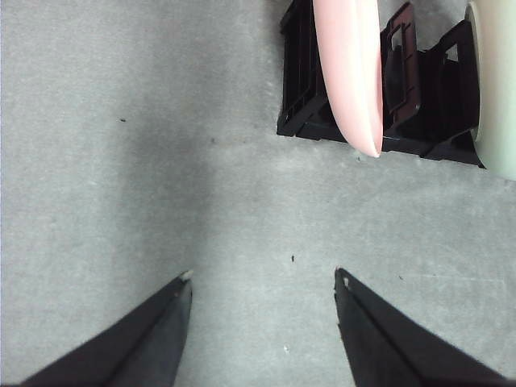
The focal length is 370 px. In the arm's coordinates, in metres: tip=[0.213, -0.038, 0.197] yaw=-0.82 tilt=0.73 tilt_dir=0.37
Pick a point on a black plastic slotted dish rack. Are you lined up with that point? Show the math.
Black plastic slotted dish rack: pixel (430, 89)
Where the gripper would land, going straight down: (194, 299)
Gap right in the picture ~ 0.227 m
Gap up in the picture ~ 0.208 m
Picture right, in the arm's axes = (cos(yaw), sin(yaw)) = (cos(-0.82), sin(-0.82)) = (0.682, -0.731)
Picture up, in the arm's axes = (-sin(yaw), cos(yaw)) = (0.731, 0.682)
Move = gap right * picture right + gap up * picture up = 0.227 * (0.682, -0.731) + 0.208 * (0.731, 0.682) = (0.307, -0.024) m
Goal = tip + move = (0.213, -0.038) + (0.307, -0.024) = (0.520, -0.062) m
Length of the move = sqrt(0.307**2 + (-0.024)**2) = 0.308 m
Lined up (within 0.02 m)? 0.308 >= 0.02, so no
